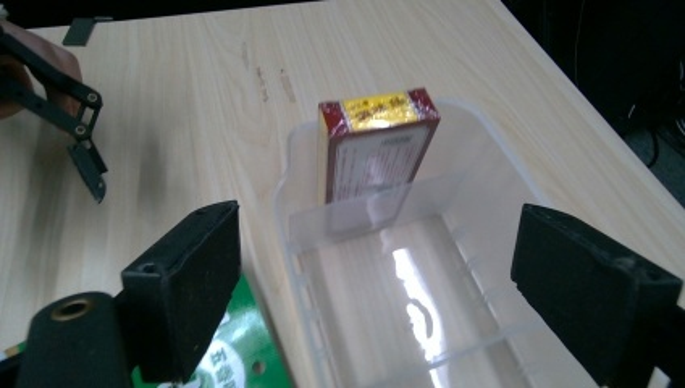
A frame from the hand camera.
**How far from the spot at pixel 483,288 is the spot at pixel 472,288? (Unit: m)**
~0.008 meters

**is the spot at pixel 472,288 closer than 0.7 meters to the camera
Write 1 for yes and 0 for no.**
1

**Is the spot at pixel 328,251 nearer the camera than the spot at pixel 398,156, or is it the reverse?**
The spot at pixel 398,156

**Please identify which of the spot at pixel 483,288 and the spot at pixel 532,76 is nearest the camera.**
The spot at pixel 483,288

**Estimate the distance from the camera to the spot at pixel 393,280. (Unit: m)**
~0.262 meters

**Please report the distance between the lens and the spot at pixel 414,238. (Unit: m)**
~0.281 meters

